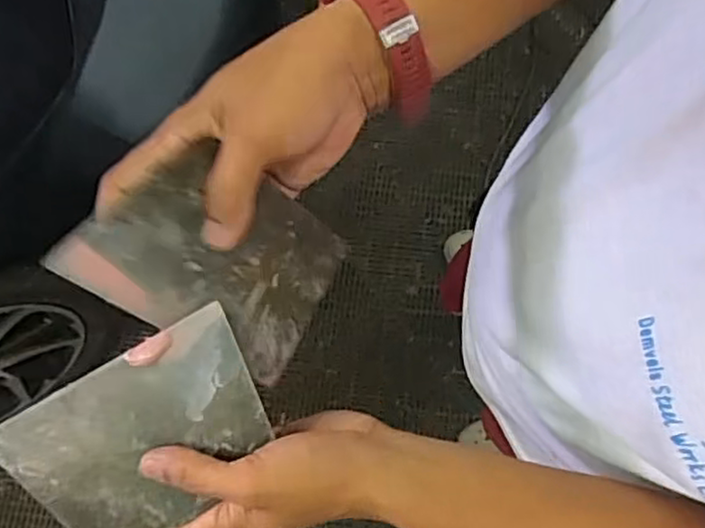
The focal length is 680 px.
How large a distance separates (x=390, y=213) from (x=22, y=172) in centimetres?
78.8

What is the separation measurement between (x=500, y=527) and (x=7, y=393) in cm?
125.2

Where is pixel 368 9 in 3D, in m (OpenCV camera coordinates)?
(0.009, -0.130, 0.364)

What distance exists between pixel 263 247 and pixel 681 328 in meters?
0.225

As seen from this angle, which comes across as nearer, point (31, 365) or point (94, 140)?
point (94, 140)

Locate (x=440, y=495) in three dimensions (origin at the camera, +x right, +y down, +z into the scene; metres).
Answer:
(0.049, 0.129, 0.368)

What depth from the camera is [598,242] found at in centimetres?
33.7

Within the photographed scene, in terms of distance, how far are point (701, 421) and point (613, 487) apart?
12.5cm

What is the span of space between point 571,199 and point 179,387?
239mm

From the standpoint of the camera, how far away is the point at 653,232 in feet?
0.966

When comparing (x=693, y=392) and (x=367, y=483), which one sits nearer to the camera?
(x=693, y=392)

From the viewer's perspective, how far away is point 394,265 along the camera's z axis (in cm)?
158.9

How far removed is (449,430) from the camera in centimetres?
142.0

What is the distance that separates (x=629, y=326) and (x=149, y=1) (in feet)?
2.957

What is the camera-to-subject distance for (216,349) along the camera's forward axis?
0.385m

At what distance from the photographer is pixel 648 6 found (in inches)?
12.91

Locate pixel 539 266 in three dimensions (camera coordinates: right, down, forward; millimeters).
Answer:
(110, 2, 394)

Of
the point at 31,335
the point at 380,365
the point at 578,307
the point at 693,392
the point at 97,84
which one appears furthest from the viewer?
the point at 380,365

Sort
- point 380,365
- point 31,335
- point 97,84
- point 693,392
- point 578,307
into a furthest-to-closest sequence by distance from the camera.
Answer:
point 380,365 → point 31,335 → point 97,84 → point 578,307 → point 693,392

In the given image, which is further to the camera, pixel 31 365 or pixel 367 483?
pixel 31 365

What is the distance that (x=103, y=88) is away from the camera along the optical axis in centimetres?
105.6

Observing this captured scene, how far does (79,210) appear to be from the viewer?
1.160 m

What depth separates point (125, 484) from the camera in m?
0.386
